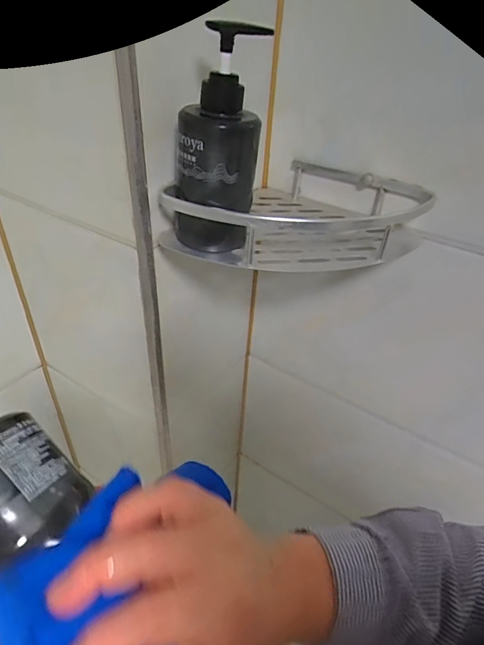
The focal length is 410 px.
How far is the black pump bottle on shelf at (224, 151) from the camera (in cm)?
35.1
